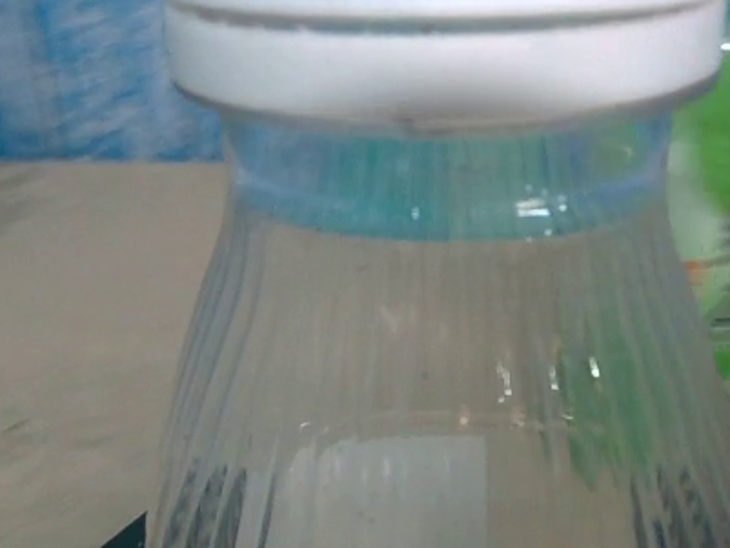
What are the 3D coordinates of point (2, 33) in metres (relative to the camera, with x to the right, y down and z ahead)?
(-0.248, -0.166, 0.512)

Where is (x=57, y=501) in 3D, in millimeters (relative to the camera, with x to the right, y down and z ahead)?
(-113, 84, 276)

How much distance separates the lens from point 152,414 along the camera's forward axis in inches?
12.36

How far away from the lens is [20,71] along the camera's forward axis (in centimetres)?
52.5

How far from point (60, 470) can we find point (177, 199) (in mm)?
232

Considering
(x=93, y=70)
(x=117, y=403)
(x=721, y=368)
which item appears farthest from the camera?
(x=93, y=70)

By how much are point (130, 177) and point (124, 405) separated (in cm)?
23.9

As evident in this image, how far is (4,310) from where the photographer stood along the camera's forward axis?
1.243 ft

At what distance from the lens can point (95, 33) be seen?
1.674ft

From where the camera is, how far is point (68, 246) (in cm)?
43.3

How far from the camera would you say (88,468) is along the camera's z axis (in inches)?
11.39

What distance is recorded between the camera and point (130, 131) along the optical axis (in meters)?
0.545

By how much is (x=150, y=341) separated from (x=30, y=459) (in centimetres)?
7.9

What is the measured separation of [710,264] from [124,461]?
0.230 metres

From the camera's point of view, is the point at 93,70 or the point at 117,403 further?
the point at 93,70

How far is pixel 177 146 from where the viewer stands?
55.0 cm
